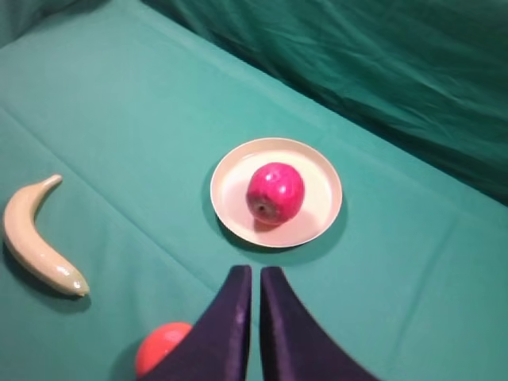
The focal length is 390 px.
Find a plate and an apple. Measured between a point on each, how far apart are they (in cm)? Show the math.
Plate: at (236, 167), depth ≈ 58.5 cm
Apple: at (275, 190), depth ≈ 47.7 cm
Difference across the image ≈ 6.2 cm
Depth difference = 58.5 - 47.7 = 10.8 cm
Straight-line distance = √(difference across the image² + depth difference²) = √(6.2² + 10.8²) = 12.5 cm
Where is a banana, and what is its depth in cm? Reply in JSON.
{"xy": [32, 252], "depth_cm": 47.4}
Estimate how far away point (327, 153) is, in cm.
60.8
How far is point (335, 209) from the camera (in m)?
0.531
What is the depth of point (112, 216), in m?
0.541
